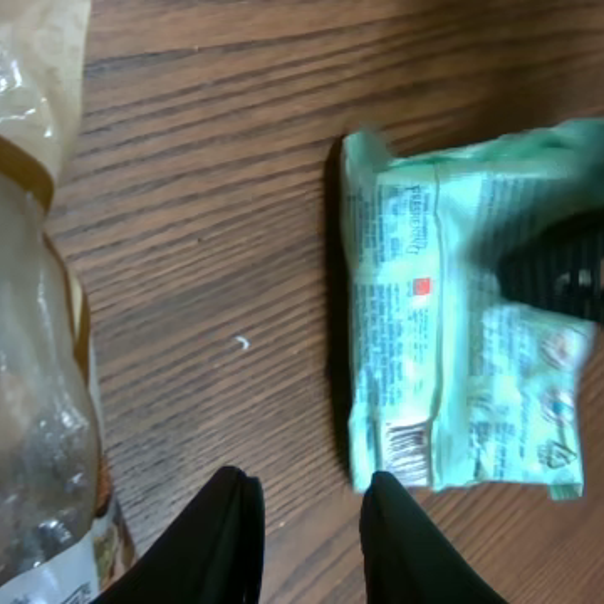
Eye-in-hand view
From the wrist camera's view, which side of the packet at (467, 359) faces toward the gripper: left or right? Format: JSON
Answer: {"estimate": "left"}
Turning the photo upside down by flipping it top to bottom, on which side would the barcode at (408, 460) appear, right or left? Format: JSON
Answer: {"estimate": "right"}
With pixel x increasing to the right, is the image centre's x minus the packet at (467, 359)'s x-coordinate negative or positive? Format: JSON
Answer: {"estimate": "negative"}
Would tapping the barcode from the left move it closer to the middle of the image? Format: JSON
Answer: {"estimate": "no"}
